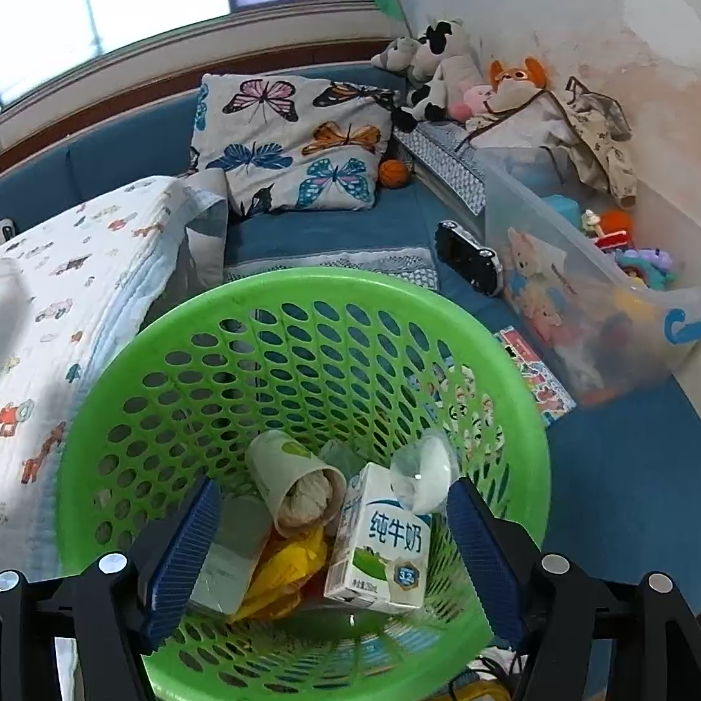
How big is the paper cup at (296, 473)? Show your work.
Actual span ≈ 9.1 cm
Edges: (277, 429), (320, 526)
Apparent span = sqrt((320 - 277)^2 + (526 - 429)^2) = 106 px
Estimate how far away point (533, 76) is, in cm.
62.4
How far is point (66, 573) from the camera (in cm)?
15.1
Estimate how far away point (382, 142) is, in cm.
100.4
